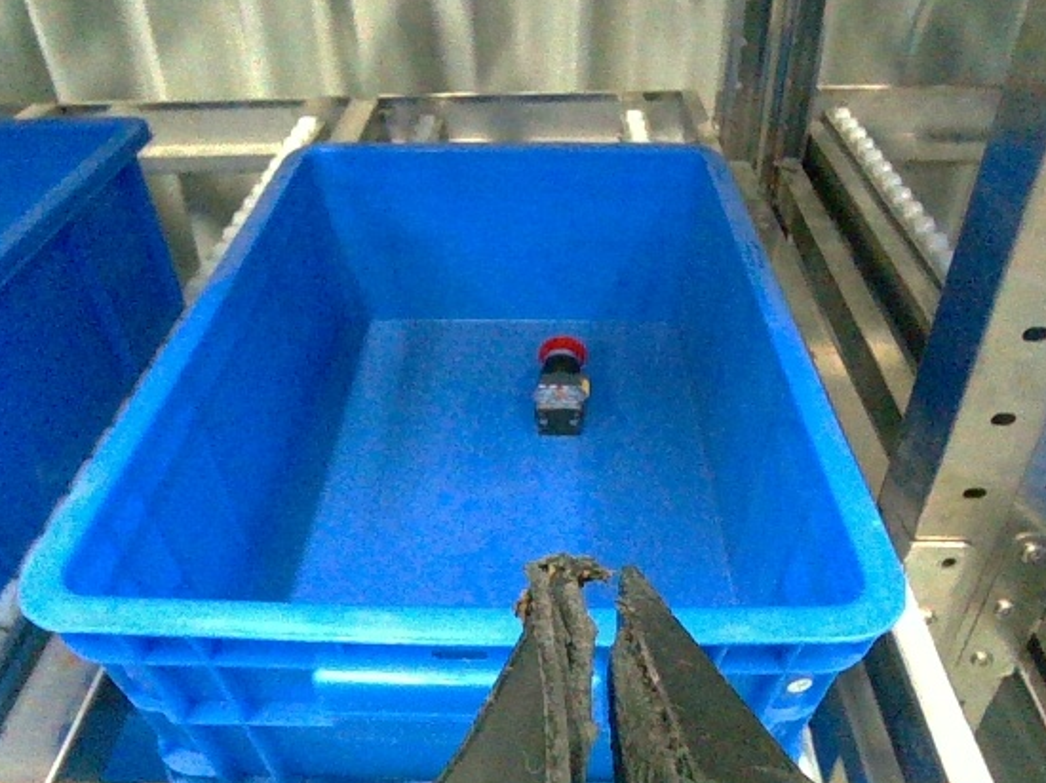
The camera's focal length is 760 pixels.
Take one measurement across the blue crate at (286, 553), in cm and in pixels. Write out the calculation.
Real span ~ 32.8 cm
Edges: (88, 465), (854, 465)
Span in the image = 854 - 88 = 766 px
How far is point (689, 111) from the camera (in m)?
1.053
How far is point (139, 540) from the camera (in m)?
0.335
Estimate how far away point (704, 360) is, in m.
0.575
